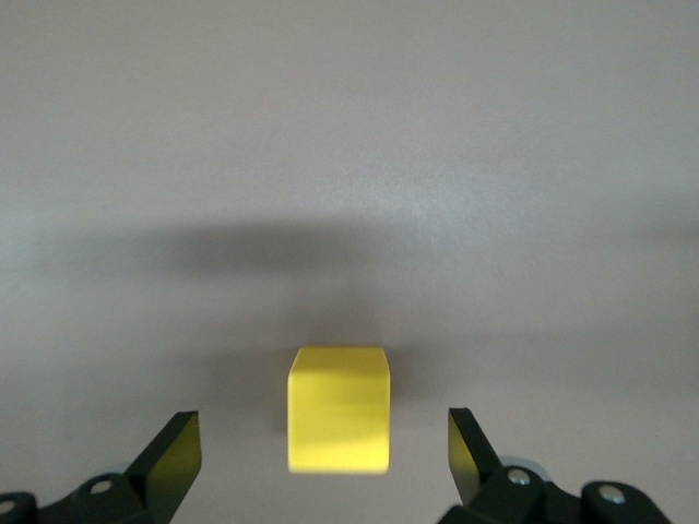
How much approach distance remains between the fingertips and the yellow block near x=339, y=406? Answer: 24 millimeters
